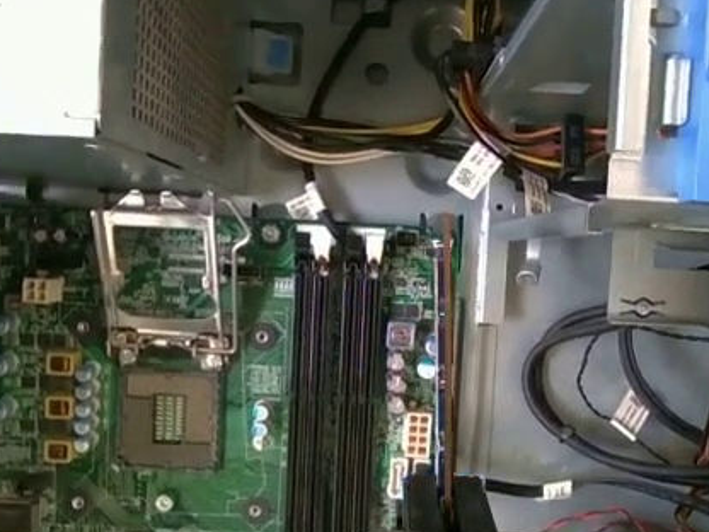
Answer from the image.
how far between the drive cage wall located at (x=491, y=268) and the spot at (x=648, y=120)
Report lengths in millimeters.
154 millimeters.
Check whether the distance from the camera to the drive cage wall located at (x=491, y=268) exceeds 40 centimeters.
No.
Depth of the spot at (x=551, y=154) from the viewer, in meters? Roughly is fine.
0.26 meters.
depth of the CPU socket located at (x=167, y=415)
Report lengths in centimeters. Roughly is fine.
29 centimeters.
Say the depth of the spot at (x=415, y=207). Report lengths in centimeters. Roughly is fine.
29 centimeters.
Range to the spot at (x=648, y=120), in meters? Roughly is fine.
0.14 meters.
